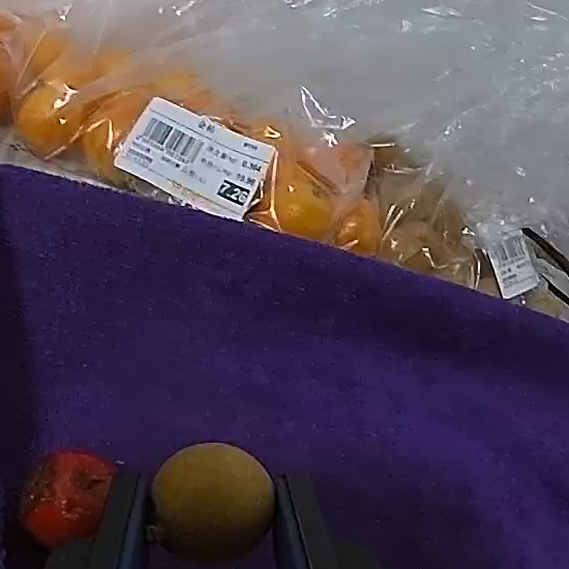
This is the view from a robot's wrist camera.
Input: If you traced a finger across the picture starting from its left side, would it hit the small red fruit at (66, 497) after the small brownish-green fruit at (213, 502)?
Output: no
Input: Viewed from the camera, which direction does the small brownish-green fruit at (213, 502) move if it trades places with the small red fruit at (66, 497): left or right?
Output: left
